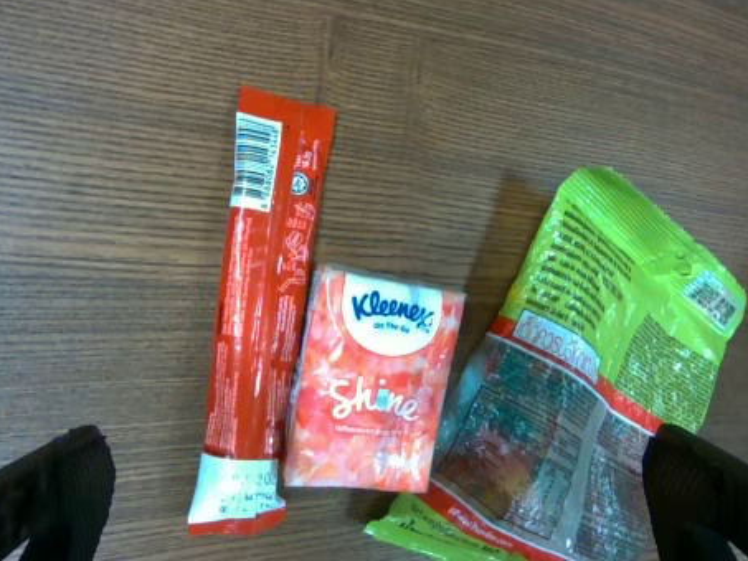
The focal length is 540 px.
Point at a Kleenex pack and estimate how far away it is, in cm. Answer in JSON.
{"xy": [378, 380], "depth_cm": 18.1}
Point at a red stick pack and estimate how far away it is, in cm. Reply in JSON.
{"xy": [265, 297], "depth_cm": 18.3}
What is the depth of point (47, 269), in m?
0.168
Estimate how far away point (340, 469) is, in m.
0.181
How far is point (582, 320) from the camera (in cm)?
21.7
